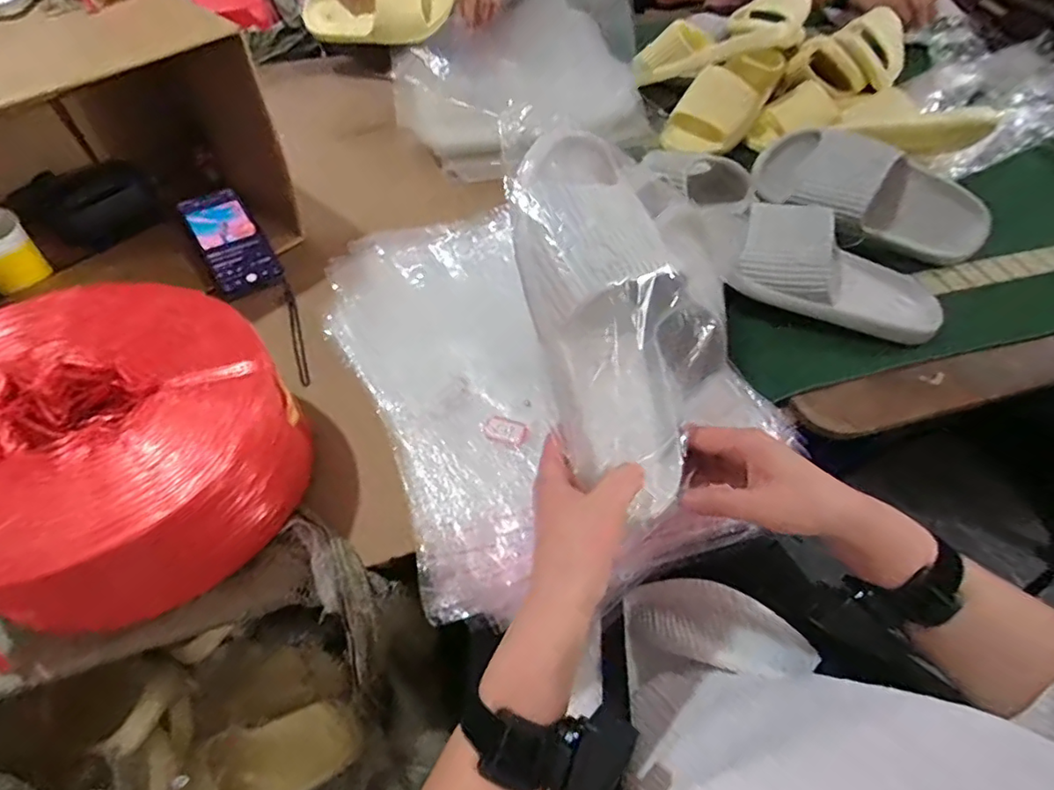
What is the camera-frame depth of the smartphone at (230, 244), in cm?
67.7
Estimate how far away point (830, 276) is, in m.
0.57
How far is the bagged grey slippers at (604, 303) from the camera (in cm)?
41.9
